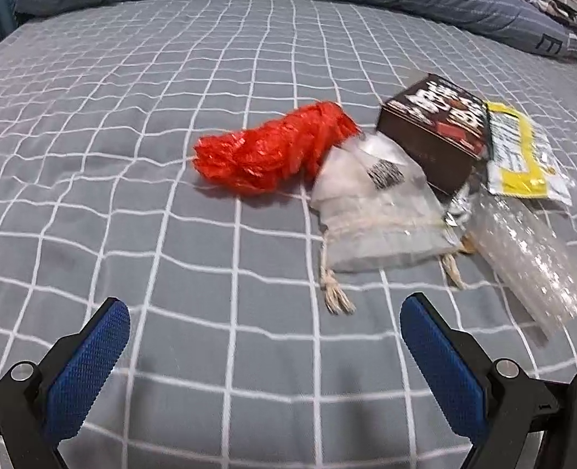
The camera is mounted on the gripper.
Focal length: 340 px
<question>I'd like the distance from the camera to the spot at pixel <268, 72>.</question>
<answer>approximately 38.6 cm</answer>
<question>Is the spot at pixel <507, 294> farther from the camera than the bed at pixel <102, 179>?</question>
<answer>no</answer>
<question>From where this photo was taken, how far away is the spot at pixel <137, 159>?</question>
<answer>approximately 26.1 cm</answer>
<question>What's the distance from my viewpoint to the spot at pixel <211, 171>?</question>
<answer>approximately 22.3 cm</answer>
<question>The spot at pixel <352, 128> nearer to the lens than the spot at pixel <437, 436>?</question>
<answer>no</answer>
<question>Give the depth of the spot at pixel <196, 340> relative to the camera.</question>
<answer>approximately 16.7 cm</answer>
